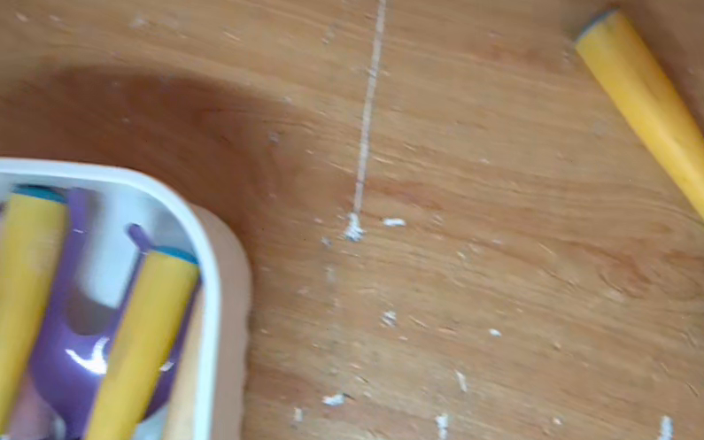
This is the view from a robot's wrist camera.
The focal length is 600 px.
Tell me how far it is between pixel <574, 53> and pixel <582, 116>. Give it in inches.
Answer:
1.1 inches.
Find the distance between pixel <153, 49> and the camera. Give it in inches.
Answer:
12.7 inches.
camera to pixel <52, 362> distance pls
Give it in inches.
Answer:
11.9 inches.
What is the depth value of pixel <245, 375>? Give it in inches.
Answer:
11.9 inches.
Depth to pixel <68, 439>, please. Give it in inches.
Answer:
11.9 inches.
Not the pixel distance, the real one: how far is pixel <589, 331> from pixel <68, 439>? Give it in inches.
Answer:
9.8 inches.
